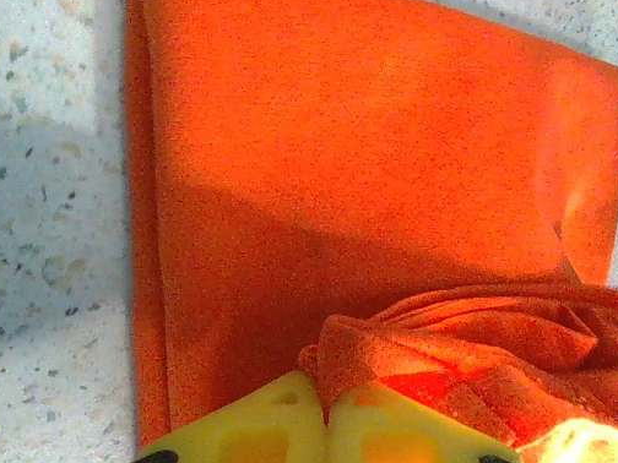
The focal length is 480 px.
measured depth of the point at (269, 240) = 13 cm
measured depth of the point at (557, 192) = 20 cm
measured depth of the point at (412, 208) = 15 cm
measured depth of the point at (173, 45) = 11 cm
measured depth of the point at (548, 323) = 16 cm
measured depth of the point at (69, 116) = 10 cm
